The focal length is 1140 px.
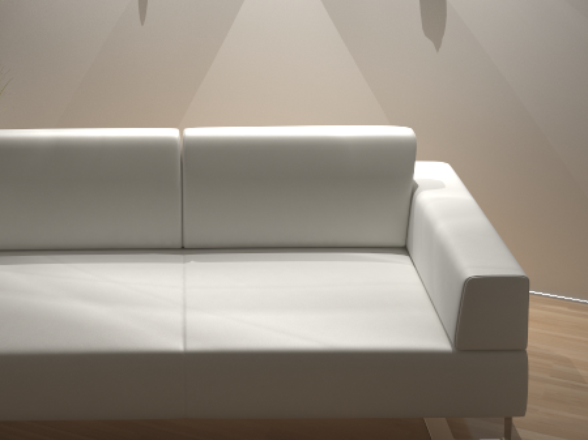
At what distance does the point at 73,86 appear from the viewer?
186 inches

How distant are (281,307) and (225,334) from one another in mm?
206

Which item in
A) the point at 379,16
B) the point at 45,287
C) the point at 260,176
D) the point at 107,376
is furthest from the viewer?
the point at 379,16

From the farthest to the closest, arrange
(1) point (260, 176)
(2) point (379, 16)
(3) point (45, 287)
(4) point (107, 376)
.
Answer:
1. (2) point (379, 16)
2. (1) point (260, 176)
3. (3) point (45, 287)
4. (4) point (107, 376)

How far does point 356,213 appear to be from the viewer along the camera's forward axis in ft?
12.0

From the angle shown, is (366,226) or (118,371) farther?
(366,226)

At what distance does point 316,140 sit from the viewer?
11.9ft

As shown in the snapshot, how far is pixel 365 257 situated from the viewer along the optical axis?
11.9 feet

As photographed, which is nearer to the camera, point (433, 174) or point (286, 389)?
point (286, 389)

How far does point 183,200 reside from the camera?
3603mm

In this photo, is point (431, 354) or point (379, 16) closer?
point (431, 354)

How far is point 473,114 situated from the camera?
4193 mm

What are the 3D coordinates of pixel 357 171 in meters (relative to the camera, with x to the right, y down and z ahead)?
(0.19, -0.15, 3.63)

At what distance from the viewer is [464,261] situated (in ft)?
10.4

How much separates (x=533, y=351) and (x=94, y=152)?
5.09ft

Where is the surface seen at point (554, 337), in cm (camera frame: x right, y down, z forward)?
(84, 36, 407)

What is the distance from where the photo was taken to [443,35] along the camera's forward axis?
413 centimetres

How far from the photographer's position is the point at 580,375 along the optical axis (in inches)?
151

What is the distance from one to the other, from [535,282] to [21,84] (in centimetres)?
219

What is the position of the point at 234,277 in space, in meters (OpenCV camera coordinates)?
(-0.17, 0.16, 3.45)

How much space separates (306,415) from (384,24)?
1588mm

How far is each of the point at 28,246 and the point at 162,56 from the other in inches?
48.4

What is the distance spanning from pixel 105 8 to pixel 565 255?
196 cm
